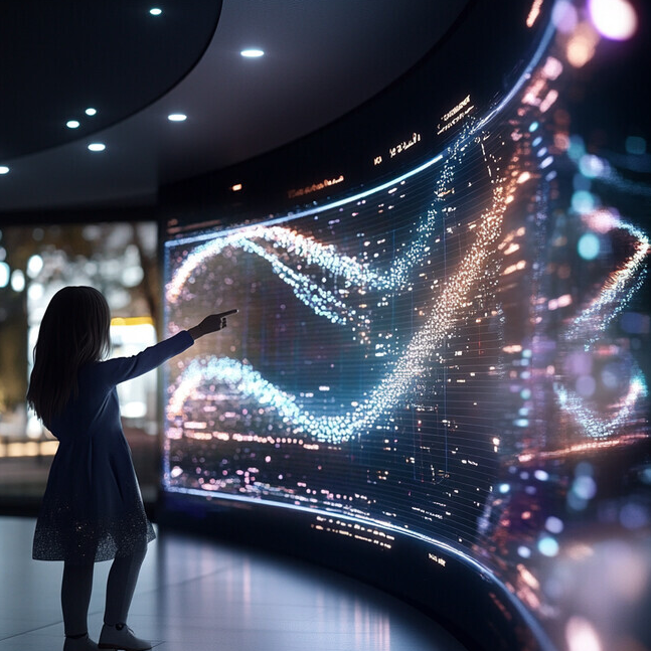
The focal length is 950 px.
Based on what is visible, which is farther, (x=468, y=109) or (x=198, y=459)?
(x=198, y=459)

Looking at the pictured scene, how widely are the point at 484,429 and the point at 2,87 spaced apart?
10.5 ft

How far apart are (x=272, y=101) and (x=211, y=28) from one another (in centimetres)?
110

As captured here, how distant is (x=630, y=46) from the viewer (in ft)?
6.44

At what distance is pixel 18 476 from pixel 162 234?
9.28ft

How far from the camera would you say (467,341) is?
12.0ft

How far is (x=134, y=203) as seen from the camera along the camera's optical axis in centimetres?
839

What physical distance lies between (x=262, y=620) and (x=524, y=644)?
162cm

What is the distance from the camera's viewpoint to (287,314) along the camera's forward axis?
5867 mm

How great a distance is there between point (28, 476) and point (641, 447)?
759cm

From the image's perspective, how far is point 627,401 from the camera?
6.29ft

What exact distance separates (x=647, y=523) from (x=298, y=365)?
4016mm

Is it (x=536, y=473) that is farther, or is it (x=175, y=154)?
(x=175, y=154)

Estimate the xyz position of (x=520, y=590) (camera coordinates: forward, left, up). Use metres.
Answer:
(2.85, -0.59, -0.80)

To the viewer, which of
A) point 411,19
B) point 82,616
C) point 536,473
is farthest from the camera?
point 411,19

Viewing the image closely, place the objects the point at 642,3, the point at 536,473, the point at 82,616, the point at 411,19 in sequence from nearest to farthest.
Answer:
1. the point at 642,3
2. the point at 536,473
3. the point at 82,616
4. the point at 411,19

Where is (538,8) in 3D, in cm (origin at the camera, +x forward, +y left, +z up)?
(282, -62, 92)

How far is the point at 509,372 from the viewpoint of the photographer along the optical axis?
10.1 feet

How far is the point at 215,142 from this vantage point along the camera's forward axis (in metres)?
6.24

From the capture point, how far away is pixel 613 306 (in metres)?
2.02

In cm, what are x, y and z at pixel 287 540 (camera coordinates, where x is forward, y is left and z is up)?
(581, 23, -132)

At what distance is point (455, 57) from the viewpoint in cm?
402

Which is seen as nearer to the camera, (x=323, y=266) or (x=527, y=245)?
(x=527, y=245)
